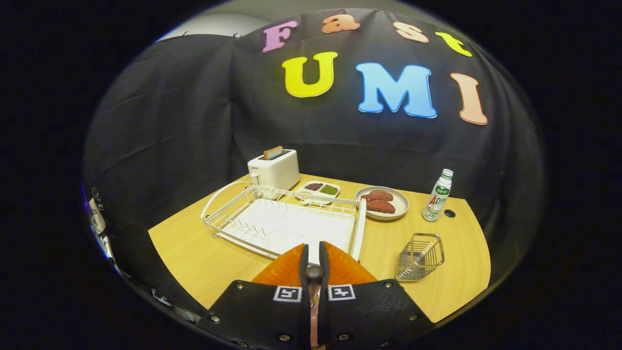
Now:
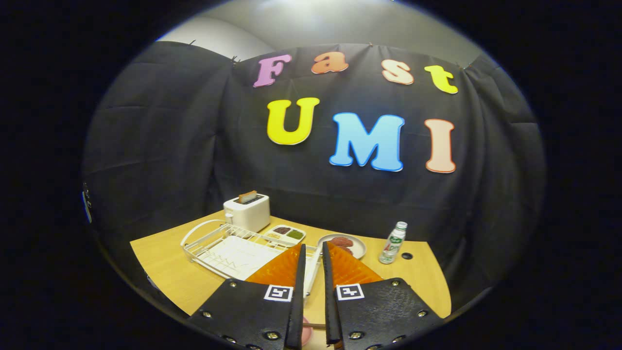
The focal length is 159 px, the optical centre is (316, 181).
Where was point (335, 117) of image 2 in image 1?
[358, 67]
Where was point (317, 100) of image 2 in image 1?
[334, 53]
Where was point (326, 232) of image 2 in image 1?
[363, 185]
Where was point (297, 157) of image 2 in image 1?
[322, 109]
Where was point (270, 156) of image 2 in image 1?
[292, 111]
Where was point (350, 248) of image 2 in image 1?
[390, 202]
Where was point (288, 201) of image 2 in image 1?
[317, 155]
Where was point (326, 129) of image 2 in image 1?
[349, 79]
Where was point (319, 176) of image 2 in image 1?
[349, 125]
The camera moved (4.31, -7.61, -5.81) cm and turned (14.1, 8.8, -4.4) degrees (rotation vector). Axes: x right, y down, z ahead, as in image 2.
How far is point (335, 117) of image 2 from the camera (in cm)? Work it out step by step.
In image 1: (358, 67)
Lens distortion: too large to triangulate
Estimated depth ≈ 75.5 cm
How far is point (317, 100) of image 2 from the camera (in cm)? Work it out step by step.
In image 1: (334, 53)
Lens distortion: too large to triangulate
Estimated depth ≈ 77.3 cm
